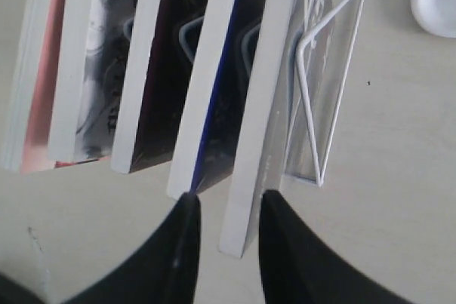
Does reaching the blue book mean moving the hand left or right? -> left
What is the projected distance from the fingertips to the blue book along the approach direction? -> about 5.4 cm
Does the robot need to move its hand up or down, as its camera sees things, to point at the blue book? -> up
